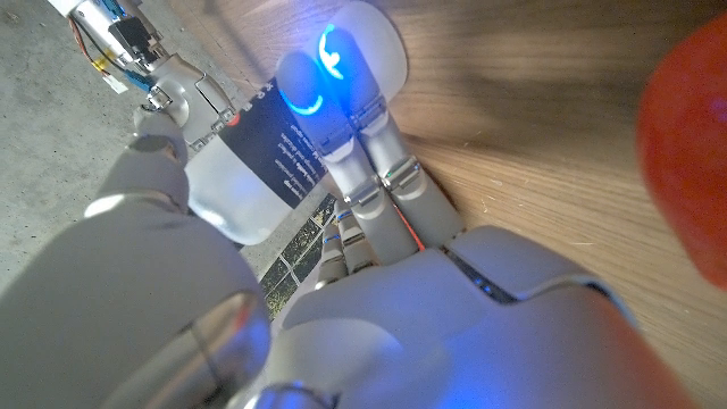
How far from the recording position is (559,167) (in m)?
0.137

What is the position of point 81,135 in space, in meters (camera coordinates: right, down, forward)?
(-0.700, -0.173, 0.644)

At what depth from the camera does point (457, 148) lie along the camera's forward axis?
0.192m

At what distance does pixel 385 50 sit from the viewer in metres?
0.142

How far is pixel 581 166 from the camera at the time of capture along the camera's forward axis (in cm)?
12.8

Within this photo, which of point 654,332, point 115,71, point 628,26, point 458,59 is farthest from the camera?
point 115,71

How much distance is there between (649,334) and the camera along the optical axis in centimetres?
18.7

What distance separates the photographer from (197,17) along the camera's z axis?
51.6 cm

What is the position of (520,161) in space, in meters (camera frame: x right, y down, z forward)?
(0.099, -0.027, 0.155)

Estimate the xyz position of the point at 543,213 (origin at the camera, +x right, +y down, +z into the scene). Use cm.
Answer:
(12.7, 0.2, 17.4)

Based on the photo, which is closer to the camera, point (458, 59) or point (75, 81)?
point (458, 59)

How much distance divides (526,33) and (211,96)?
1.293 ft

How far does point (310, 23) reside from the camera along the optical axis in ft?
0.707

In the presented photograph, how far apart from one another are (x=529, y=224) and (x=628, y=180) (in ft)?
0.272

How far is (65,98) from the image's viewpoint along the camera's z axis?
612 mm

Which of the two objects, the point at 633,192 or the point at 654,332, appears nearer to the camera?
the point at 633,192

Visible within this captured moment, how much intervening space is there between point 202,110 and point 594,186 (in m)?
0.436

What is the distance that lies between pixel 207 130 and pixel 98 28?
0.141m

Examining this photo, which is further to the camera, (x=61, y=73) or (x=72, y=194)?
(x=72, y=194)

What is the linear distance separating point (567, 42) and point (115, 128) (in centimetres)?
93.5

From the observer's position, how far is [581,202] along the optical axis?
14.4 cm

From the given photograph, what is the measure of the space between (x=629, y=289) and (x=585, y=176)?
3.76 inches

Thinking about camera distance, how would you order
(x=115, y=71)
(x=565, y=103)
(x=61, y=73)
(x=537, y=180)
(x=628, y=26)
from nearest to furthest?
(x=628, y=26) → (x=565, y=103) → (x=537, y=180) → (x=115, y=71) → (x=61, y=73)
